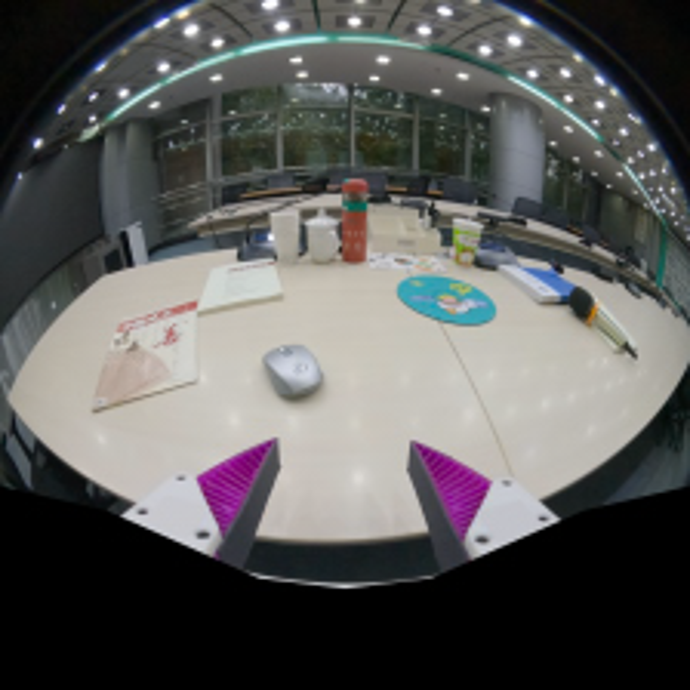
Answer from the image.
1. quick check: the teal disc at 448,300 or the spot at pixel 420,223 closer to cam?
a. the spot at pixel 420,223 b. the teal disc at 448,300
b
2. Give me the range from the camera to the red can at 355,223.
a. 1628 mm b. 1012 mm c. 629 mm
c
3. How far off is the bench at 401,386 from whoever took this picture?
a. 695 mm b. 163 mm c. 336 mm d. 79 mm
c
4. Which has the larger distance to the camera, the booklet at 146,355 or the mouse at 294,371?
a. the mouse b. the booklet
b
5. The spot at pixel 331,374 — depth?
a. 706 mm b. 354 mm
b
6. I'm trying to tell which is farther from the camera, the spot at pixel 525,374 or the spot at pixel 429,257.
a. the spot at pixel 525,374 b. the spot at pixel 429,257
b
